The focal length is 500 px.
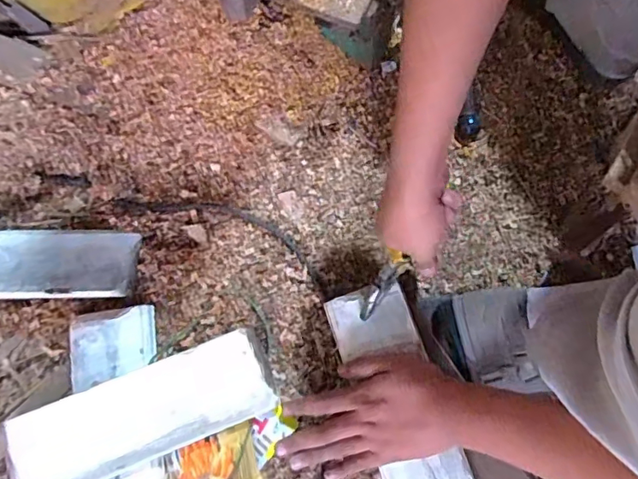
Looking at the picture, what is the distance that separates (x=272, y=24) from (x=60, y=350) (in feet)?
1.449

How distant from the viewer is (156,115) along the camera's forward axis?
2.071ft

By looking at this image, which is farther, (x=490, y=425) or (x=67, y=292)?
(x=67, y=292)

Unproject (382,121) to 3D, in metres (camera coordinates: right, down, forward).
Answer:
(0.085, -0.156, 0.644)

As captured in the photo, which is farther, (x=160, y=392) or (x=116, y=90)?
(x=116, y=90)

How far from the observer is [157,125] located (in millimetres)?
635

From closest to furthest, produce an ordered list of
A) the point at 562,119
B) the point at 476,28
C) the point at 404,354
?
1. the point at 476,28
2. the point at 404,354
3. the point at 562,119

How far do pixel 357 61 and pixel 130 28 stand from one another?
287mm

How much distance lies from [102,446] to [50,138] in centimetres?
39.6

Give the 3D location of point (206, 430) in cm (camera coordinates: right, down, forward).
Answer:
(-11.6, 19.9, 54.2)

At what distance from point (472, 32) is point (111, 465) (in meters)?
0.531

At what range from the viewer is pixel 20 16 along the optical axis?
2.178ft

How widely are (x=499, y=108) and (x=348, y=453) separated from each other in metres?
0.475

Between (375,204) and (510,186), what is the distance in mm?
188

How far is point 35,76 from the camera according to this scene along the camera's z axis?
0.664 m

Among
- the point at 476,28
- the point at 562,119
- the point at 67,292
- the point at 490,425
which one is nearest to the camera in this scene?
the point at 476,28

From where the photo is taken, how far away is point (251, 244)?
2.009ft

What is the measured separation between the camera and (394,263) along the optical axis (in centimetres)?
51.6

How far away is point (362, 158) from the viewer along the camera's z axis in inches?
25.58

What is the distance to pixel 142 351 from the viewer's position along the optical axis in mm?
571

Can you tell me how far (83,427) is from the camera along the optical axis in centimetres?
54.3

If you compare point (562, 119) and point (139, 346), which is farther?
point (562, 119)

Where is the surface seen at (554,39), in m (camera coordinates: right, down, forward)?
(0.330, -0.280, 0.663)
